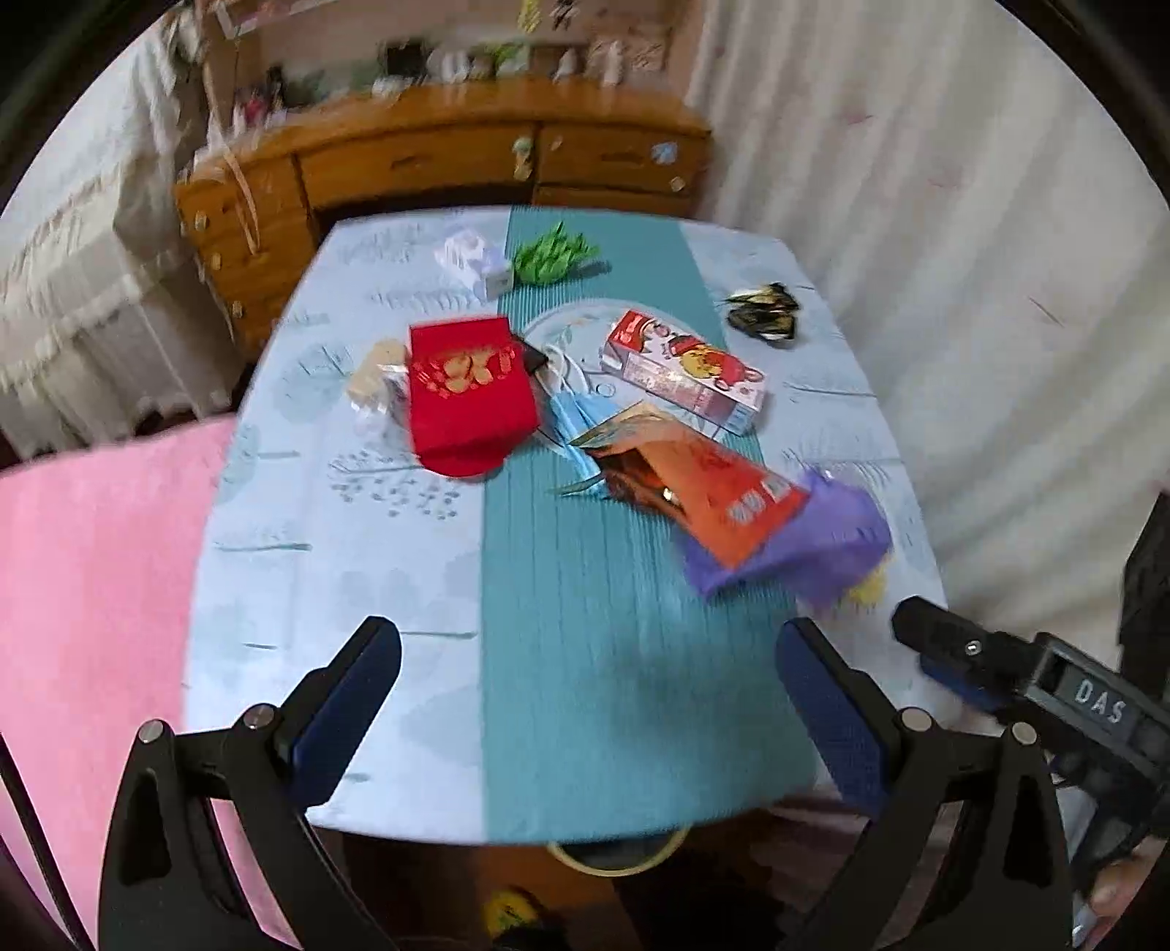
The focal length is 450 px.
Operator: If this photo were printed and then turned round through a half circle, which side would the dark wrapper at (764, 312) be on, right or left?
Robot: left
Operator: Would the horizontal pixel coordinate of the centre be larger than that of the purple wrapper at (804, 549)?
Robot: no
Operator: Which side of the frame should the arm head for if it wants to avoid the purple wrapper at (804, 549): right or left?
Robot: left
